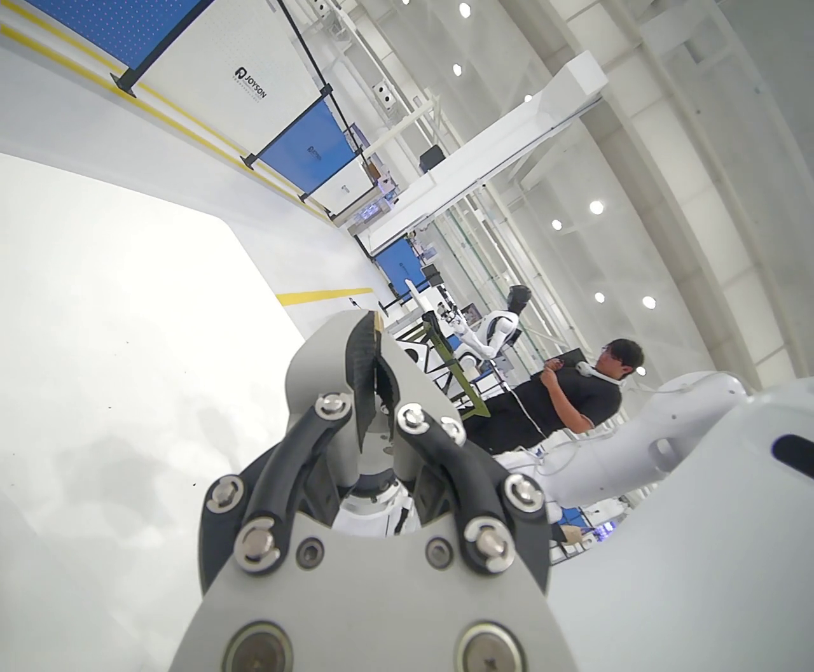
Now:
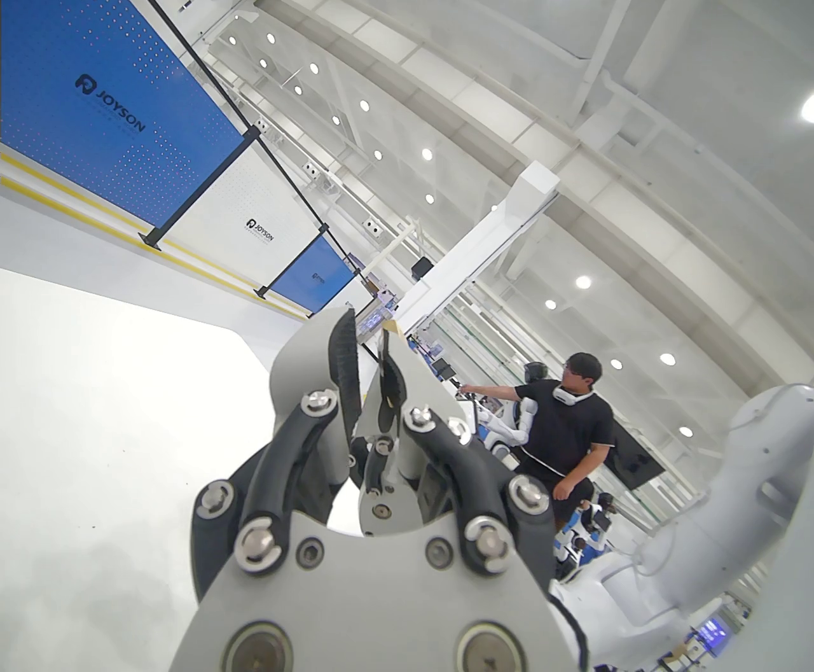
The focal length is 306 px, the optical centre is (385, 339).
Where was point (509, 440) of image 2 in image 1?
[477, 353]
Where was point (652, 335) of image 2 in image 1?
[643, 276]
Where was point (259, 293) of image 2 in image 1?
[247, 161]
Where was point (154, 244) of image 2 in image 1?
[128, 89]
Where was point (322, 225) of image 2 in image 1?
[324, 86]
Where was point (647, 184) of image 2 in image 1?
[697, 111]
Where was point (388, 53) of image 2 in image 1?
out of view
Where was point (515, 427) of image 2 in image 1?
[486, 343]
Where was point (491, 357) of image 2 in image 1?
[482, 269]
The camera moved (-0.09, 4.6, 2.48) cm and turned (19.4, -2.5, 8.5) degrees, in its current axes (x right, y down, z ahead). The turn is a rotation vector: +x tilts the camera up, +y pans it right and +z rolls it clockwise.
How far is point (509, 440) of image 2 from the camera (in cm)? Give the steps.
Same point in image 1: (477, 353)
Lens distortion: small
With the camera's turn undone = (477, 353) rotated by (-19.4, 2.5, -8.5) degrees = (508, 447)
Shift in y = 447 - 440 = 7 px, too small to triangulate
Depth ≈ 238.0 cm
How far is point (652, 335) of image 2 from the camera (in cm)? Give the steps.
Same point in image 1: (643, 276)
Lens distortion: too large to triangulate
Depth ≈ 624.1 cm
